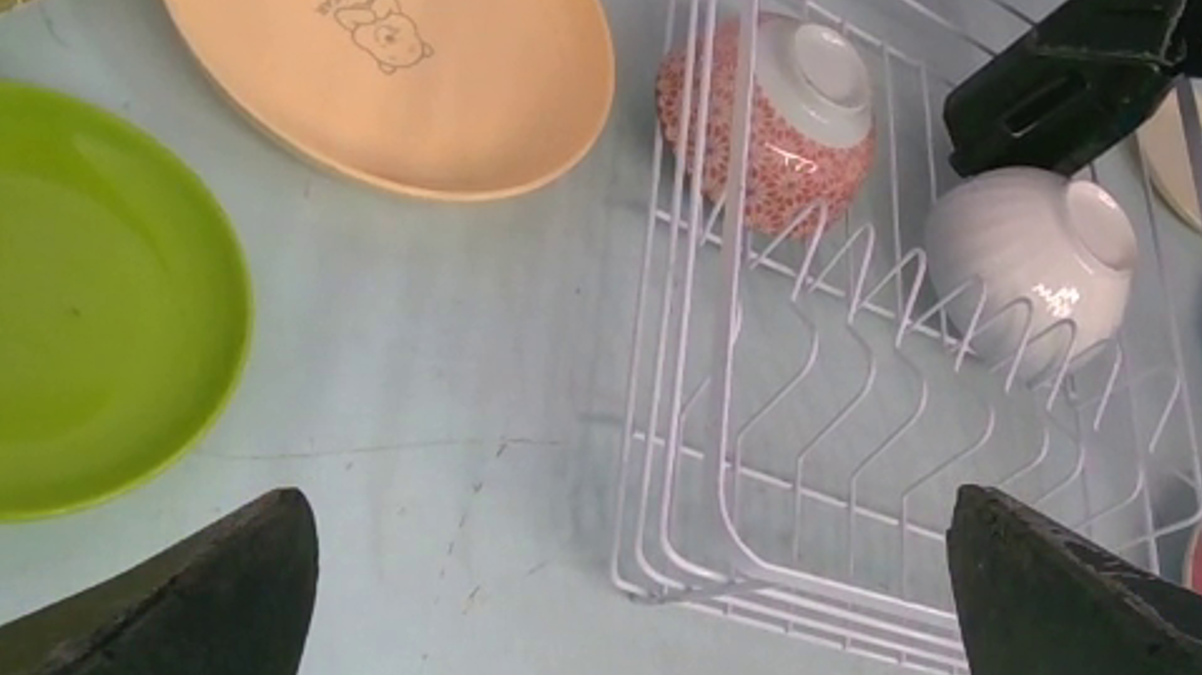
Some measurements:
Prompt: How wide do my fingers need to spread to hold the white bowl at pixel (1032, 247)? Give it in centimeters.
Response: 10.0

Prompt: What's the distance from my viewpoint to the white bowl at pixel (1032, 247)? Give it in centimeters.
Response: 52.6

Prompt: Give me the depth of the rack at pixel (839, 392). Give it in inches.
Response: 20.8

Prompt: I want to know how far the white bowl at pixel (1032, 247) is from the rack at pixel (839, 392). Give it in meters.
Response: 0.118

